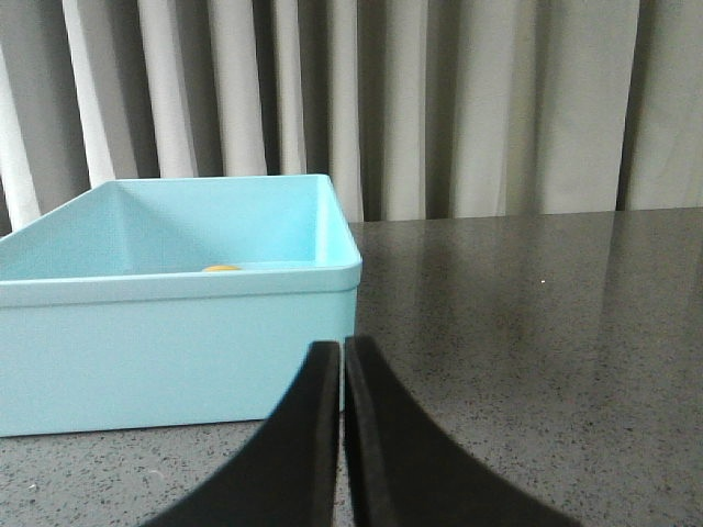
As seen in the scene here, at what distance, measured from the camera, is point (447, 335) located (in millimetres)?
439

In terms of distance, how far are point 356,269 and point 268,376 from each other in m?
0.08

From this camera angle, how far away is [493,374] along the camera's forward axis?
381mm

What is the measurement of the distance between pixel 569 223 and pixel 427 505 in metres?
0.75

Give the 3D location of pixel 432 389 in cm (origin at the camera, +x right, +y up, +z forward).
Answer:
(5.4, -10.1, 36.5)

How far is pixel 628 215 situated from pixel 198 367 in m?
0.68

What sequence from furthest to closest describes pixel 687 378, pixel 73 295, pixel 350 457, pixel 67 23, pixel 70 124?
pixel 70 124 → pixel 67 23 → pixel 687 378 → pixel 73 295 → pixel 350 457

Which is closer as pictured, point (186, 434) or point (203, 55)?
point (186, 434)

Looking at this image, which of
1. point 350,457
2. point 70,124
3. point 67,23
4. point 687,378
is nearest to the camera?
point 350,457

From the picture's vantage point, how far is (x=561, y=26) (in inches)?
28.76

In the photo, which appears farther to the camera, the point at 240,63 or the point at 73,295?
the point at 240,63

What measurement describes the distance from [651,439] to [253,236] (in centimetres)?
42.5

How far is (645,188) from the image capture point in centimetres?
81.1

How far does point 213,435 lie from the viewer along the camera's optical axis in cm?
31.9

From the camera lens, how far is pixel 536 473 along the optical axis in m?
0.29

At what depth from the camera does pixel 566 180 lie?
2.644ft

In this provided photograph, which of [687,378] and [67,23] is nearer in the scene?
[687,378]

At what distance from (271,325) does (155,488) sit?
0.10 metres

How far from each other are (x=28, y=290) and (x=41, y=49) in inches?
21.09

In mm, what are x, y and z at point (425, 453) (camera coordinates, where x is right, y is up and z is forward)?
(10, -29, 72)

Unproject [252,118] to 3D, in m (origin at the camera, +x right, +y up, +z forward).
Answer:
(-0.133, 0.161, 0.718)

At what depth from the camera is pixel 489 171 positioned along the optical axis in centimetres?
77.6

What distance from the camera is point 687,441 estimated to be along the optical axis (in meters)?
0.31
